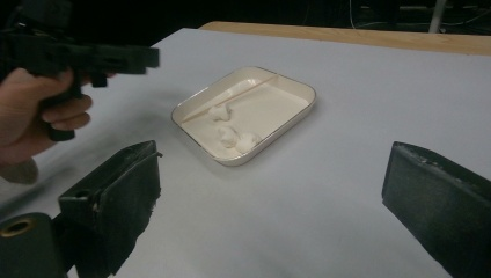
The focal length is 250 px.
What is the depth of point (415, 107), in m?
0.27
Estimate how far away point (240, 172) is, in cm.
26.2
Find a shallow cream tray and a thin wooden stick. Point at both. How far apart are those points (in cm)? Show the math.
Shallow cream tray: pixel (290, 87), depth ~ 33.4 cm
Thin wooden stick: pixel (234, 96), depth ~ 36.5 cm
Difference in the image plane ~ 7.5 cm
Depth difference = 36.5 - 33.4 = 3.1 cm
Straight-line distance = sqrt(difference in the image plane**2 + depth difference**2) = sqrt(7.5**2 + 3.1**2) = 8.1 cm
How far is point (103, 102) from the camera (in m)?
0.46
